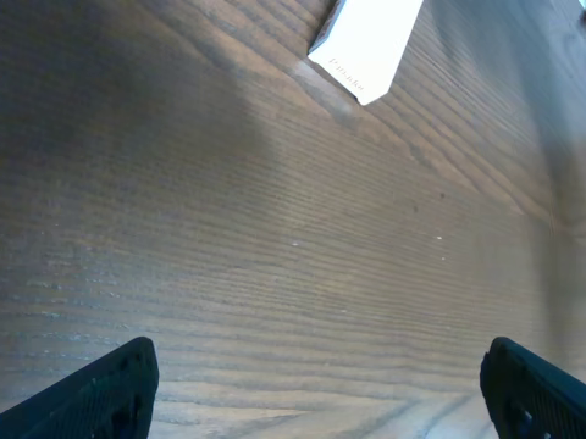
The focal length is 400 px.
Need depth of the surface at (250, 203) from the camera.
0.219 m
How far away from the viewer does the surface at (331, 320) sit?
0.250 m
Find the distance between the surface at (148, 22) and the camera.
0.191 m
From where this photo was taken, how far away is the surface at (31, 54)?
0.164 m
i need the depth for the surface at (203, 216)
0.203 m
How far is the surface at (447, 206) from me, looking through this camera?
0.329 m
The surface at (245, 95): less than 0.1 m from camera?
No
